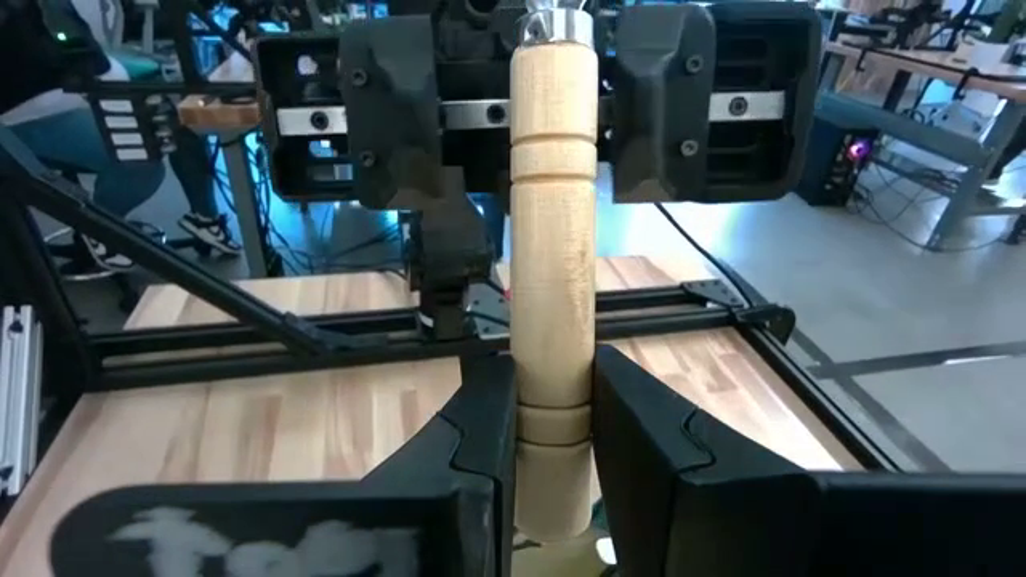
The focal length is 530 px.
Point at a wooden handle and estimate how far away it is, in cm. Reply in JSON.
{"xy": [553, 72], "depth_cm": 9.1}
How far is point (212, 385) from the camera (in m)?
0.521
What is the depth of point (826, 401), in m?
0.541
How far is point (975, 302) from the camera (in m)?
2.308
